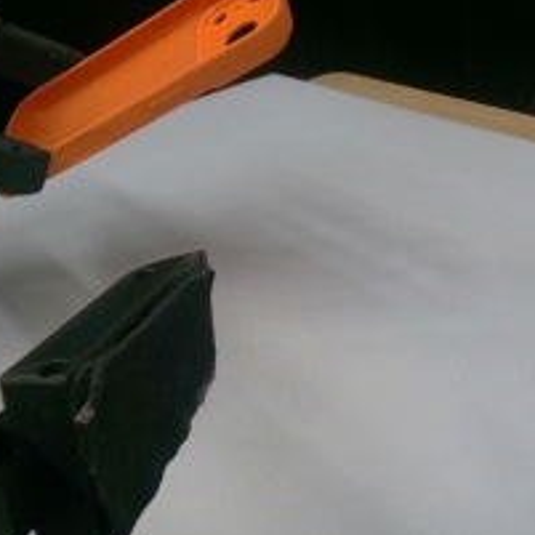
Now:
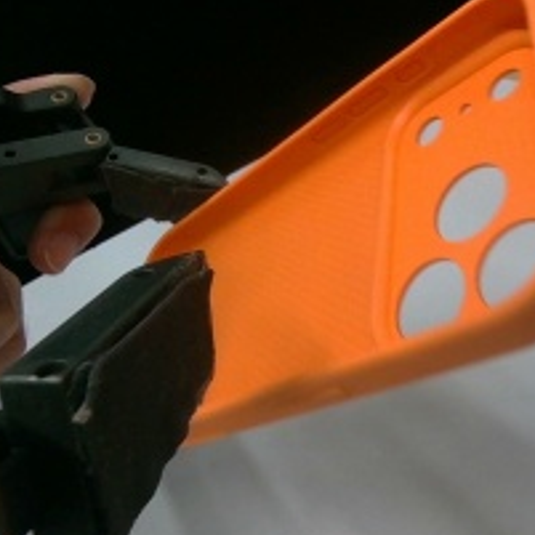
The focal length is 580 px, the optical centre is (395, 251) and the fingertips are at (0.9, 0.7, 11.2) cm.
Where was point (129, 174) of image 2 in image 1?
[18, 41]
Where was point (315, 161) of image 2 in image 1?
[150, 43]
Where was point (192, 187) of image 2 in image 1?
[64, 55]
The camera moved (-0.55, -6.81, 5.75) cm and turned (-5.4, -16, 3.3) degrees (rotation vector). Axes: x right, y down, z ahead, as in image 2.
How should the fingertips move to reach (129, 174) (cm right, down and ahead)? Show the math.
Match in image 1: (18, 41)
Lens distortion: small
With the camera's turn undone = (18, 41) rotated by (5.4, 16, -3.3) degrees = (198, 24)
Disparity in y = 24 − 174 = -150 px
Pixels from centre = 24 − 251 = -227 px
Depth = (focal length × move down − pixels from centre × move ahead) / disparity = (580 × (-6.81) − (-227) × 5.75) / (-150) = (-3949.8 − (-1305.25)) / (-150) = -2644.55 / (-150) = 17.6 cm
Right of the camera = (x − centre x) × depth / focal length = (129 − 395) × 17.6 / 580 = -8.1 cm
Down from the camera = (y − centre y) × depth / focal length = (174 − 251) × 17.6 / 580 = -2.3 cm
From the fingertips = (right, down, depth) − fingertips = (-8.1, -2.3, 17.6) − (0.9, 0.7, 11.2) = (-9.0, -3.0, 6.4) cm
Between the fingers? no
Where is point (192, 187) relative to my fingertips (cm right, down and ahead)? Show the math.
Match in image 1: (64, 55)
Lens distortion: small
With the camera's turn undone = (64, 55) rotated by (5.4, 16, -3.3) degrees = (235, 31)
Disparity in y = 31 − 187 = -156 px
Pixels from centre = 31 − 251 = -220 px
Depth = (focal length × move down − pixels from centre × move ahead) / disparity = (580 × (-6.81) − (-220) × 5.75) / (-156) = (-3949.8 − (-1265)) / (-156) = -2684.8 / (-156) = 17.2 cm
Right of the camera = (x − centre x) × depth / focal length = (192 − 395) × 17.2 / 580 = -6.0 cm
Down from the camera = (y − centre y) × depth / focal length = (187 − 251) × 17.2 / 580 = -1.9 cm
From the fingertips = (right, down, depth) − fingertips = (-6.0, -1.9, 17.2) − (0.9, 0.7, 11.2) = (-6.9, -2.6, 6.0) cm
Between the fingers? no
